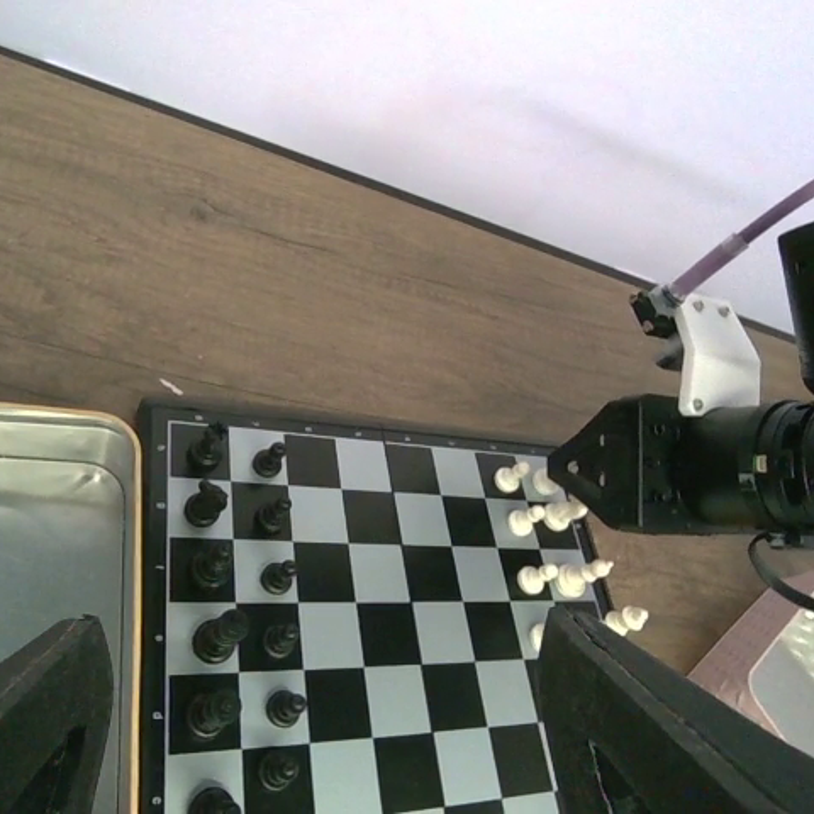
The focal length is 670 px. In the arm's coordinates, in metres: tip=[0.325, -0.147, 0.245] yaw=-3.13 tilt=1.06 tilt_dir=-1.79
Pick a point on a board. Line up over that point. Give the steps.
Board: at (411, 665)
Where the gripper would land: (114, 779)
Error right in the image ≈ 0.135 m
Error up in the image ≈ 0.053 m
Image right, in the arm's axes = (cos(yaw), sin(yaw)) = (cos(-3.13), sin(-3.13)) = (-1.000, -0.012)
Image up, in the arm's axes = (-sin(yaw), cos(yaw)) = (0.012, -1.000)
Move = error right * image right + error up * image up = 0.135 * (-1.000, -0.012) + 0.053 * (0.012, -1.000) = (-0.134, -0.055) m
Target = tip + move = (0.325, -0.147) + (-0.134, -0.055) = (0.191, -0.202) m
Distance to move = sqrt((-0.134)^2 + (-0.055)^2) = 0.145 m
Already lined up (within 0.02 m)? 0.145 >= 0.02, so no
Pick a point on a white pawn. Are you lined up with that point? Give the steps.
White pawn: at (509, 475)
Where the gripper would land: (114, 779)
Error right in the image ≈ 0.211 m
Error up in the image ≈ 0.173 m
Image right, in the arm's axes = (cos(yaw), sin(yaw)) = (cos(-3.13), sin(-3.13)) = (-1.000, -0.012)
Image up, in the arm's axes = (-sin(yaw), cos(yaw)) = (0.012, -1.000)
Move = error right * image right + error up * image up = 0.211 * (-1.000, -0.012) + 0.173 * (0.012, -1.000) = (-0.209, -0.176) m
Target = tip + move = (0.325, -0.147) + (-0.209, -0.176) = (0.116, -0.323) m
Distance to move = sqrt((-0.209)^2 + (-0.176)^2) = 0.273 m
Lined up (within 0.02 m)? 0.273 >= 0.02, so no
